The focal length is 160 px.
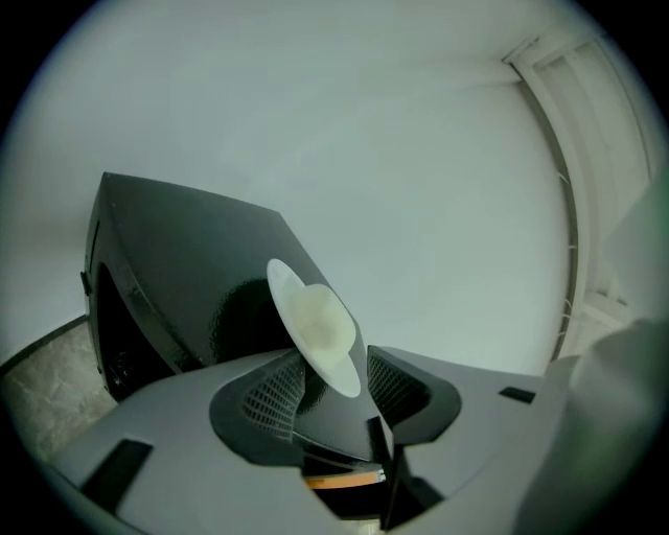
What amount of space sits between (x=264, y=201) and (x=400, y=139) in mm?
532

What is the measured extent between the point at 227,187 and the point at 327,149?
35.8 centimetres

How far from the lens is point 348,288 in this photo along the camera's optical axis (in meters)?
0.57

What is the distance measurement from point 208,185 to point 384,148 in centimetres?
62.3

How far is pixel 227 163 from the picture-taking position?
394 mm

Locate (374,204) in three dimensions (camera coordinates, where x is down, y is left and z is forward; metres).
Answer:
(-0.221, -0.128, 0.510)

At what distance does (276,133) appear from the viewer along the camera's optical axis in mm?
388

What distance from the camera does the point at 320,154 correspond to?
1.481ft

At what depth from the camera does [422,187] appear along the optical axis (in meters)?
0.50

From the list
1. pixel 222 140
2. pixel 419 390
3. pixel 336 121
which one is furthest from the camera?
pixel 336 121

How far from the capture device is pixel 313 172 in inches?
18.46

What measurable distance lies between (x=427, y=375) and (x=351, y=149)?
1.988 ft

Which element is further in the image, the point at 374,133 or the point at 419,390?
the point at 374,133

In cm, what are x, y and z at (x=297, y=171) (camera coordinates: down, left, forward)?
(-31.6, 13.0, 45.9)

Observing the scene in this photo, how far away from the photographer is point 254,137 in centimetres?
37.5

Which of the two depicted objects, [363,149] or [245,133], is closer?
[245,133]

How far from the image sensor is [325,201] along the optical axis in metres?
0.50
